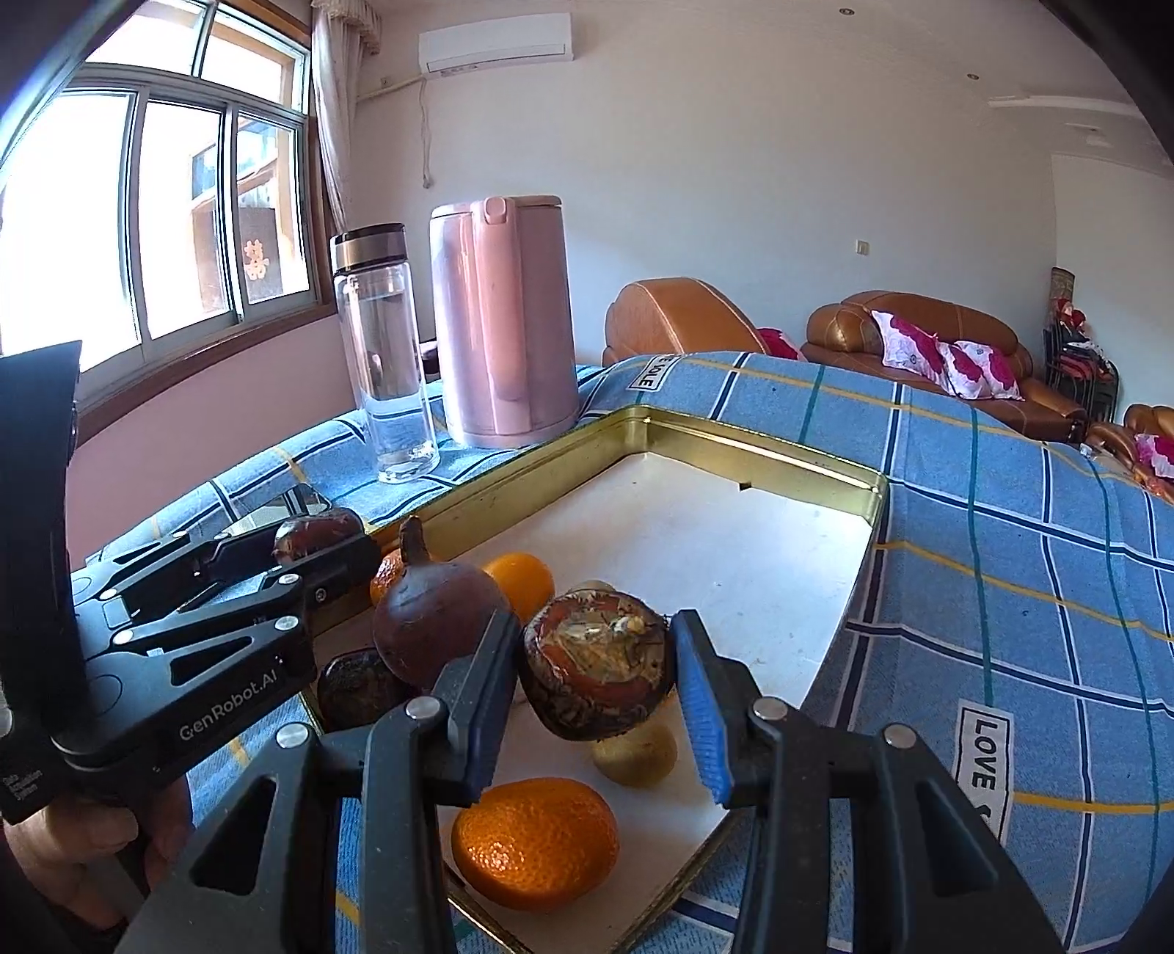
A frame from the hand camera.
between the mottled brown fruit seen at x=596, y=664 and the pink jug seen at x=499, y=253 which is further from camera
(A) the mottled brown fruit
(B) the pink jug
B
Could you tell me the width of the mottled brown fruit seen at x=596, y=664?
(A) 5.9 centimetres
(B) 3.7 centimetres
B
